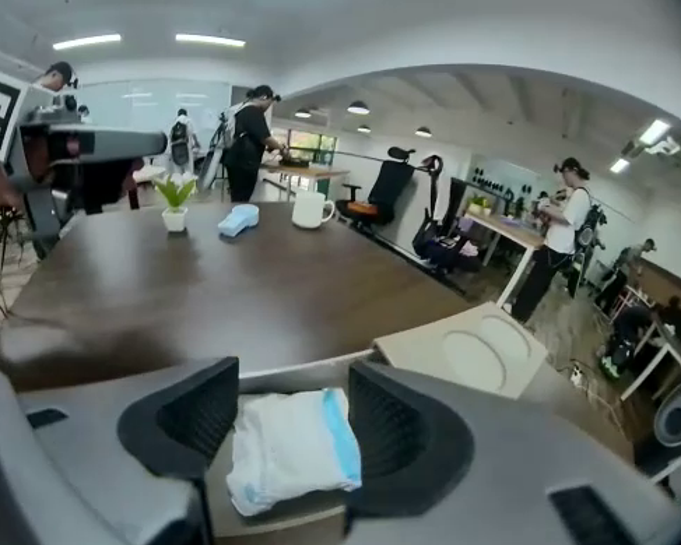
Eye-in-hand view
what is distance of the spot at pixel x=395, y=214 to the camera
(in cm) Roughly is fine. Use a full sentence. From the look of it, the spot at pixel x=395, y=214 is 239 centimeters from the camera.
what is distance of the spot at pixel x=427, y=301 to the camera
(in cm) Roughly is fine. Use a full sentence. From the look of it, the spot at pixel x=427, y=301 is 41 centimeters from the camera.
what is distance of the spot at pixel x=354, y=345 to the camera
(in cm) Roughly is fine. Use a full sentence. From the look of it, the spot at pixel x=354, y=345 is 28 centimeters from the camera.
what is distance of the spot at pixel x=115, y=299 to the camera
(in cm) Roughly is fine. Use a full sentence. From the look of it, the spot at pixel x=115, y=299 is 20 centimeters from the camera.
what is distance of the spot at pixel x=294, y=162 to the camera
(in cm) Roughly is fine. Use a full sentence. From the look of it, the spot at pixel x=294, y=162 is 212 centimeters from the camera.
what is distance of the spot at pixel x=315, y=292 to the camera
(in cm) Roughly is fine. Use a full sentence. From the look of it, the spot at pixel x=315, y=292 is 35 centimeters from the camera.
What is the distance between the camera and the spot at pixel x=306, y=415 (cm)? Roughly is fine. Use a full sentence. Looking through the camera, the spot at pixel x=306, y=415 is about 15 centimeters away.
